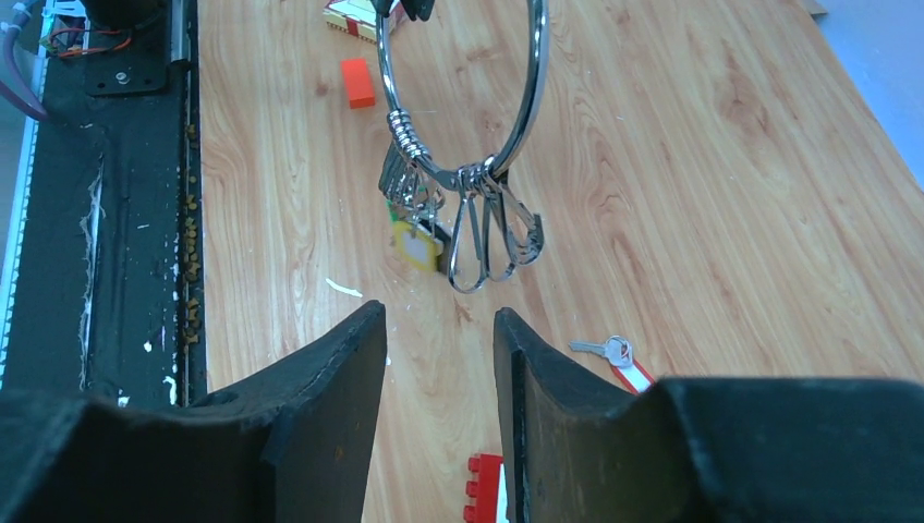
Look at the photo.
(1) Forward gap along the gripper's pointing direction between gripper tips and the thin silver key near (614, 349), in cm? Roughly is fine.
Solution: About 11 cm.
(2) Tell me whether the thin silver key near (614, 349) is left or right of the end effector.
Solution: Right.
